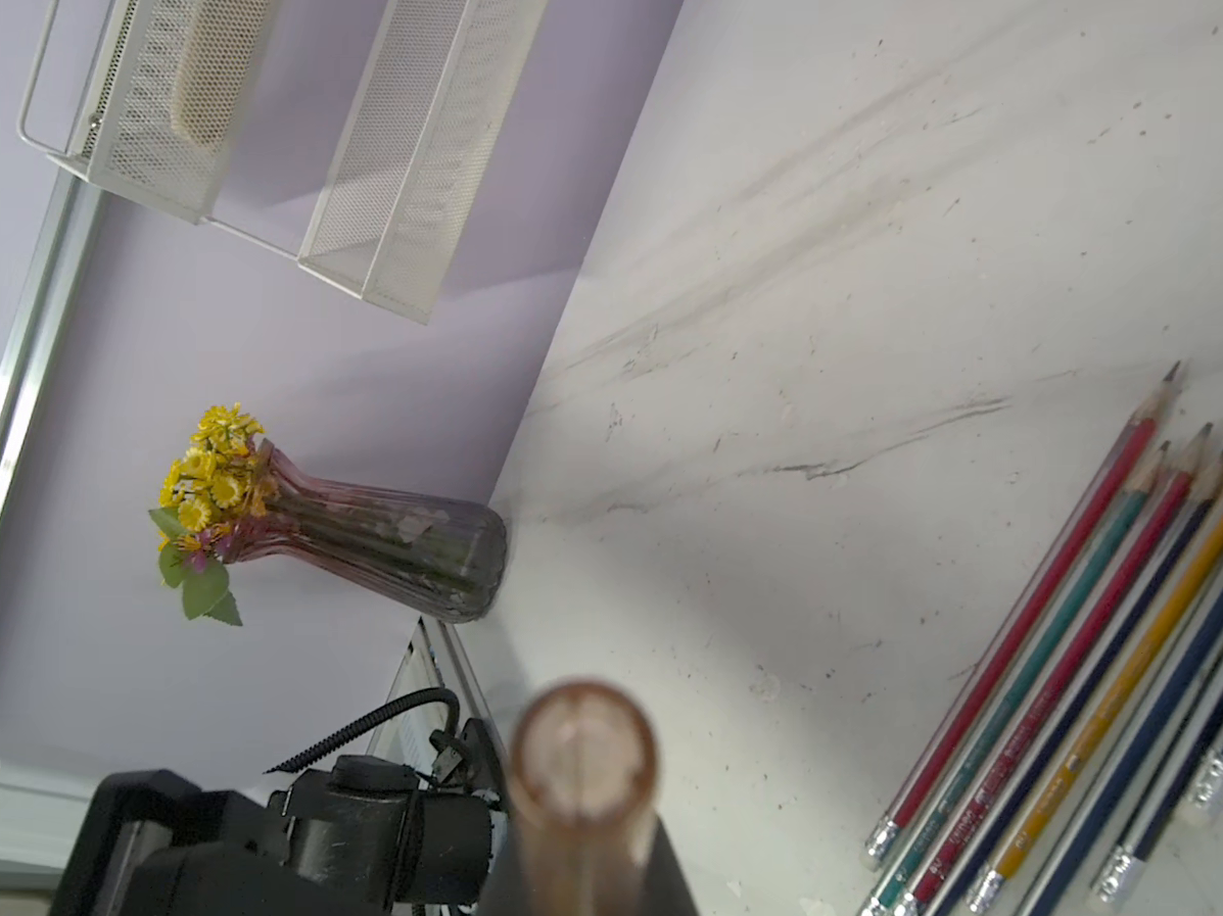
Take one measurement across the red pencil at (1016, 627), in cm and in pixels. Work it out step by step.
Real size ~ 18.8 cm
Edges: (870, 863), (1180, 364)
Size in pixels = sqrt((1180 - 870)**2 + (863 - 364)**2) = 587 px
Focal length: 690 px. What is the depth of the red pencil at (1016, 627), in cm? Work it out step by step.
Depth = focal length * real size / size in pixels = 690 * 18.8 / 587 = 22.1 cm
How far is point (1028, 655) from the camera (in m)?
0.226
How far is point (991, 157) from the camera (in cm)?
29.9
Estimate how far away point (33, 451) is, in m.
0.571
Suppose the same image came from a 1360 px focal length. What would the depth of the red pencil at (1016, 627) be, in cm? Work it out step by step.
Depth = focal length * real size / size in pixels = 1360 * 18.8 / 587 = 43.6 cm
